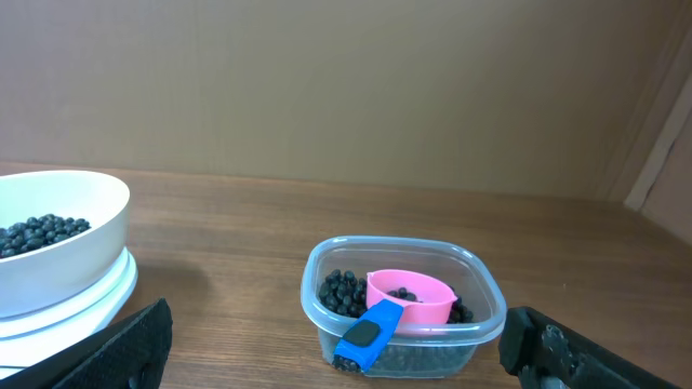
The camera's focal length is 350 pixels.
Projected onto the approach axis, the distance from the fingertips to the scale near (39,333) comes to 13cm.
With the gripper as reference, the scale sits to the left.
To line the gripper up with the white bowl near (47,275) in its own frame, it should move 22cm left and 9cm down.
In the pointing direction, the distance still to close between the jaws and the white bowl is 13cm.
